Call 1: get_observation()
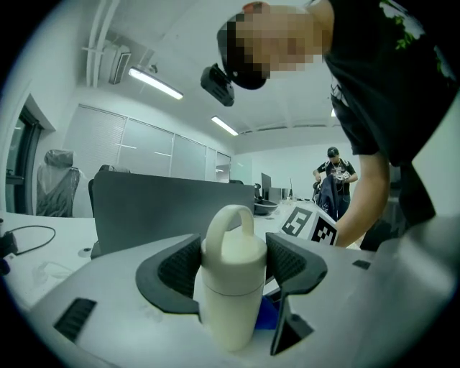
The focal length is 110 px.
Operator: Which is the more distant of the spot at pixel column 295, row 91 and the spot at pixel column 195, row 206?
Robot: The spot at pixel column 295, row 91.
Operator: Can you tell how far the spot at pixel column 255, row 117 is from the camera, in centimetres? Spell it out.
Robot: Three hundred fifty-one centimetres.
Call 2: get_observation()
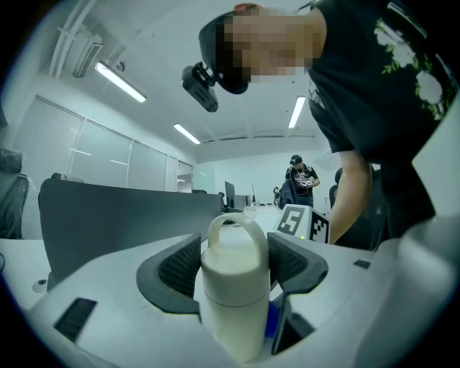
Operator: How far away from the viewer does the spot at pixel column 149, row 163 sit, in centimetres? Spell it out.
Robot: Two hundred thirty-six centimetres.
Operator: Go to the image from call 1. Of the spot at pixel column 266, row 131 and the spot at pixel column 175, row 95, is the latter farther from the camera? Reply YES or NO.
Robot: NO.
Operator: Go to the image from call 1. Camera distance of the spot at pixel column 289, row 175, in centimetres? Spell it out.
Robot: Three hundred fifty-two centimetres.
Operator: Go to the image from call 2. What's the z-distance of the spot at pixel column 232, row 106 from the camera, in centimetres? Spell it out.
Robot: Two hundred seventy-five centimetres.
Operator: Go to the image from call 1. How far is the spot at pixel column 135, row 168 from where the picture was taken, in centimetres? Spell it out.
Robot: One hundred seventy-seven centimetres.
